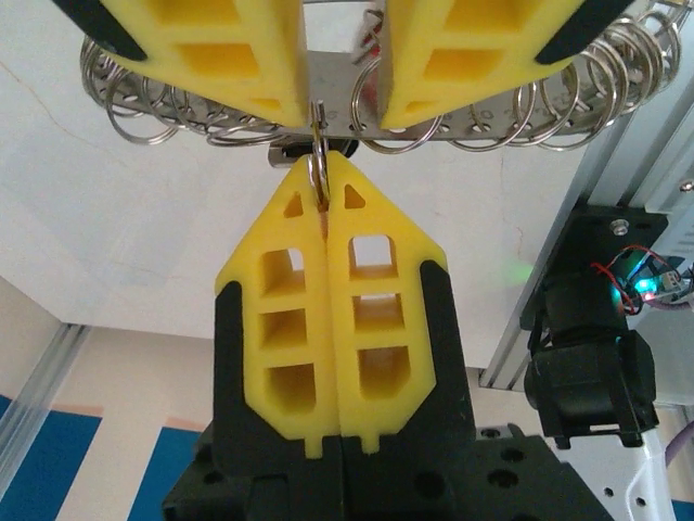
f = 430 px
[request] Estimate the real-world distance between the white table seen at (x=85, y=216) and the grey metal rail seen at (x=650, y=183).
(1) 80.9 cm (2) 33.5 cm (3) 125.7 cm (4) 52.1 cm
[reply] (4) 52.1 cm
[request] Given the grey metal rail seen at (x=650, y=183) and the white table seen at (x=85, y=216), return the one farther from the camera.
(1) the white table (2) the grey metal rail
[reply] (1) the white table
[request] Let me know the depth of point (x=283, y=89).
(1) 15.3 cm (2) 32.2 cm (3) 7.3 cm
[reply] (3) 7.3 cm
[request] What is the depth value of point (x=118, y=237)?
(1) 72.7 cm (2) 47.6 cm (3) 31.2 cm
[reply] (2) 47.6 cm
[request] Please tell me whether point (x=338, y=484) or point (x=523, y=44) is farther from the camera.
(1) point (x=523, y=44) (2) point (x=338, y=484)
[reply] (2) point (x=338, y=484)
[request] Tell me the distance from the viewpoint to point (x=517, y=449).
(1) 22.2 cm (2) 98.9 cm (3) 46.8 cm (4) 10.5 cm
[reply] (4) 10.5 cm
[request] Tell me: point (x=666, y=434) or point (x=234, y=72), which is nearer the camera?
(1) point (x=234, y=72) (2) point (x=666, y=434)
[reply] (1) point (x=234, y=72)
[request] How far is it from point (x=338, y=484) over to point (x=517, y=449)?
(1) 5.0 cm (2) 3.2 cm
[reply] (1) 5.0 cm
